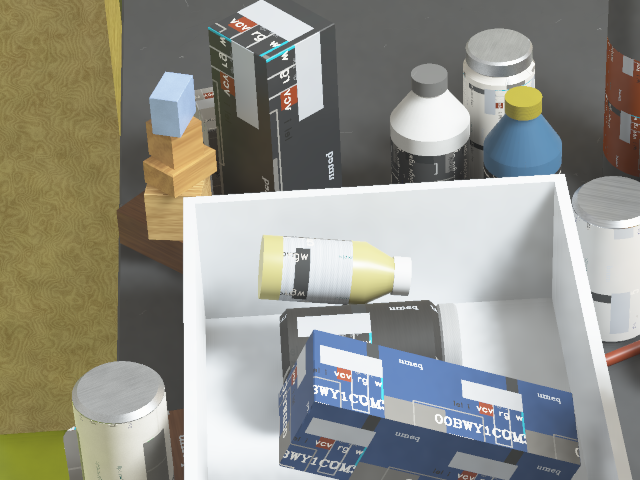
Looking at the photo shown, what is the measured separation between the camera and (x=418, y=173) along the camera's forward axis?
1.951m

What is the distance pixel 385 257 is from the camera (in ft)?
5.927

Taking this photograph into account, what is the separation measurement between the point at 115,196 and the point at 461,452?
1317 mm

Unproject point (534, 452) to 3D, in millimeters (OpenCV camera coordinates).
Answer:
(148, 147, 1629)

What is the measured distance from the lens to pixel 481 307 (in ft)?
6.273

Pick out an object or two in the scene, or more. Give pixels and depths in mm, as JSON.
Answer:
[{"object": "bottle", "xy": [429, 131], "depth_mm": 1929}, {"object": "box", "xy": [418, 418], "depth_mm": 1611}]

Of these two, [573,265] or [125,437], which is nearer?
[125,437]

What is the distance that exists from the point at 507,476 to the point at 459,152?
1.263 feet

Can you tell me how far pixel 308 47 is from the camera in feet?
6.190

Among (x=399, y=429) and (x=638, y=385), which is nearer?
(x=399, y=429)

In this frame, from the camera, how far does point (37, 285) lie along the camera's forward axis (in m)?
2.957

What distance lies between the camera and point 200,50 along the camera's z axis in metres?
2.239

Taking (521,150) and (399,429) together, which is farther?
(521,150)

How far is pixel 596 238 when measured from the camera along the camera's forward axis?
181.2 centimetres

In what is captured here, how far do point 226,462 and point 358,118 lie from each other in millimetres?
466

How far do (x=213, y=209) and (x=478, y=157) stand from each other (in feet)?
0.869

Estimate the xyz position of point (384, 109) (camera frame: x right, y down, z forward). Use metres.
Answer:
(0.059, -0.119, 2.148)

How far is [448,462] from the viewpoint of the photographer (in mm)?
1633
